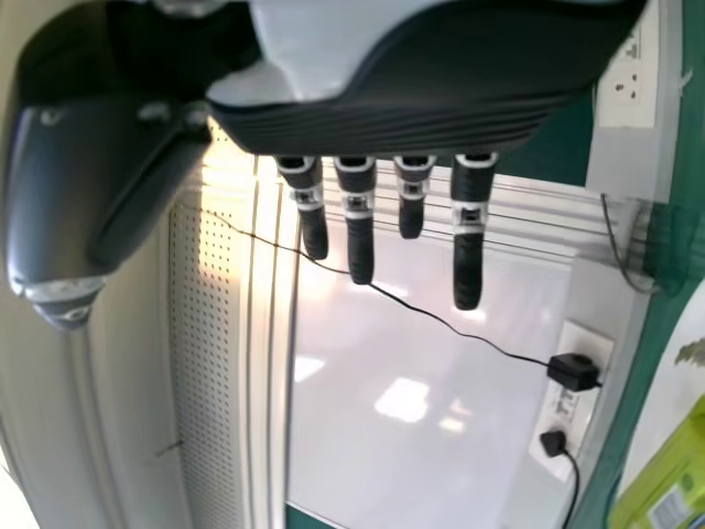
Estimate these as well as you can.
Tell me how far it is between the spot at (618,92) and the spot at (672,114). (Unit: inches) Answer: 3 in
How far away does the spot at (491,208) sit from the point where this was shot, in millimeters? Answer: 618 mm
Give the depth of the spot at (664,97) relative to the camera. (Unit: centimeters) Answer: 40 cm
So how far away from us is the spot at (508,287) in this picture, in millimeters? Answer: 623 mm
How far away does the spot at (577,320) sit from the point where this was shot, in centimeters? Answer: 53 cm
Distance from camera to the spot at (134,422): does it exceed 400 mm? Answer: Yes
